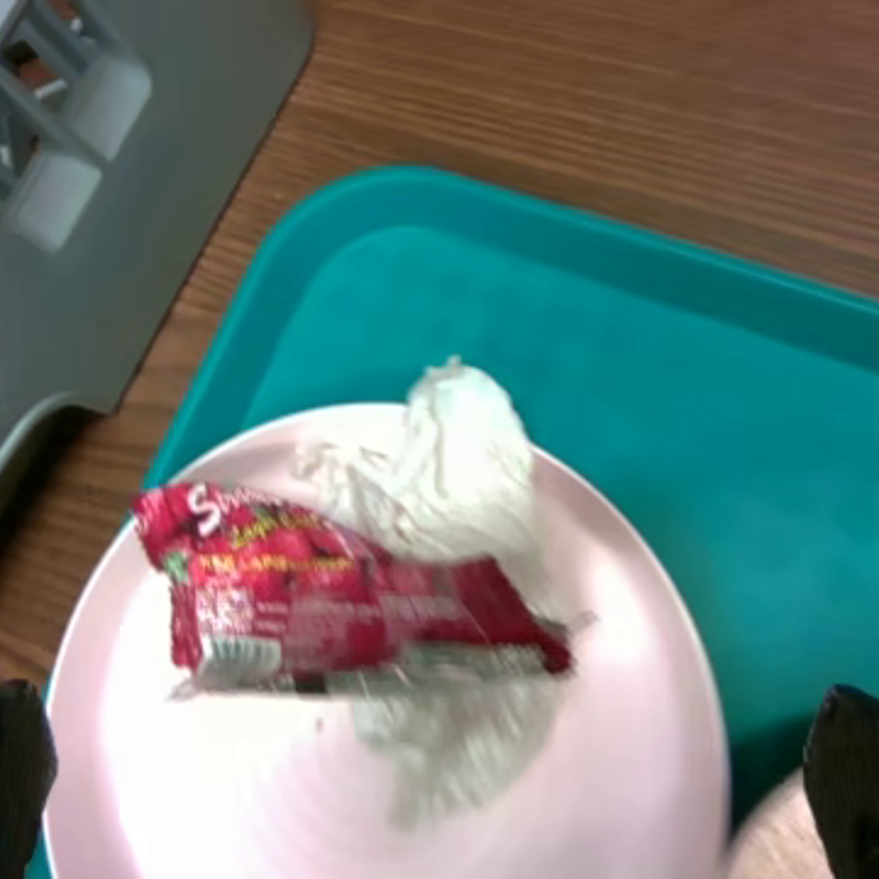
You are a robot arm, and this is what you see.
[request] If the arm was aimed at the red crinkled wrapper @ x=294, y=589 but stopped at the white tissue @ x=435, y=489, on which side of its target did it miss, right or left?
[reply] right
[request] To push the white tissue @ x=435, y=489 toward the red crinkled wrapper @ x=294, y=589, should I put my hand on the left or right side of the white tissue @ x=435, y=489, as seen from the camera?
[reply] right
